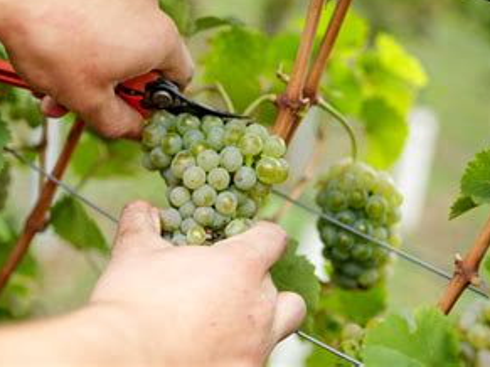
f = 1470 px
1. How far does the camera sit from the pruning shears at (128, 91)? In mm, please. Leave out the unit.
1033
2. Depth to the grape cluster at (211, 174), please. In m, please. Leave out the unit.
0.976
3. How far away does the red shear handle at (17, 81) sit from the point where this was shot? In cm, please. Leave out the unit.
105.7
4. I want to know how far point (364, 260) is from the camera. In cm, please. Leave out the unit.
122.6
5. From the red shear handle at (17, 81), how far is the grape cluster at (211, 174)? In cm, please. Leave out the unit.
17.3
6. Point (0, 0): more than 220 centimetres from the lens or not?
Nope
